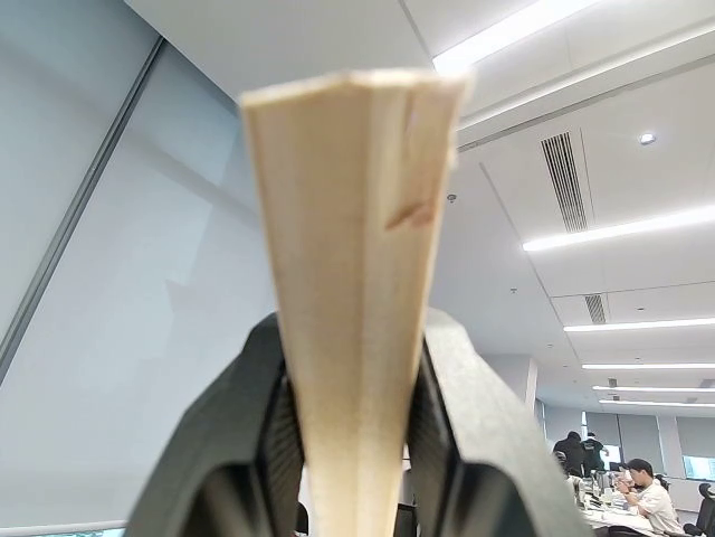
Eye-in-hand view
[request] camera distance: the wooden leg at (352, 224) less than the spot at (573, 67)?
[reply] yes
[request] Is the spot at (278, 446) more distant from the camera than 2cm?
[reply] yes
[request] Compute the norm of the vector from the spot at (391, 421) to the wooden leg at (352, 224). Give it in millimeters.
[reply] 42mm
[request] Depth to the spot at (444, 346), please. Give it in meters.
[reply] 0.070m
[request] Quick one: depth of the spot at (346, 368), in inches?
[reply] 2.5in
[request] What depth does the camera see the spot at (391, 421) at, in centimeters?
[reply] 7.0cm
